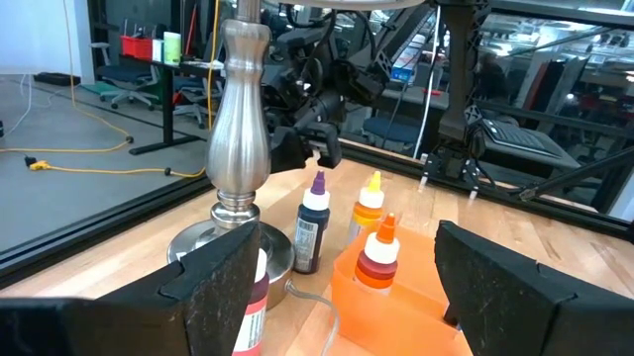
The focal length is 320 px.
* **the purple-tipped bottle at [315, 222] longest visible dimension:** 0.120 m
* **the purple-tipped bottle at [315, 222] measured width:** 0.034 m
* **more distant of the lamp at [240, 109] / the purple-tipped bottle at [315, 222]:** The purple-tipped bottle
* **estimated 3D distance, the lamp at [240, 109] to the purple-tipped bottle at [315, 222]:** 0.141 m
